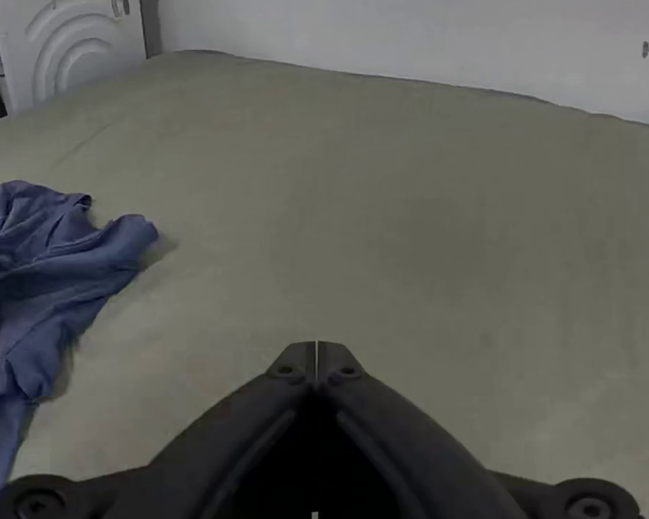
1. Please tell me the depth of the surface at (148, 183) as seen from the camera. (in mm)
504 millimeters
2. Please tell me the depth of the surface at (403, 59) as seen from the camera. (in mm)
991 millimeters
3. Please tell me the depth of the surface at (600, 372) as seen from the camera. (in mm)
279 millimeters
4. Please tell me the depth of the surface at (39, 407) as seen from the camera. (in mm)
252 millimeters
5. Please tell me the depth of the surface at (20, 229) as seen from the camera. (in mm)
378 millimeters
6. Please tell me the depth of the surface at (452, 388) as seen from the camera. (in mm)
286 millimeters
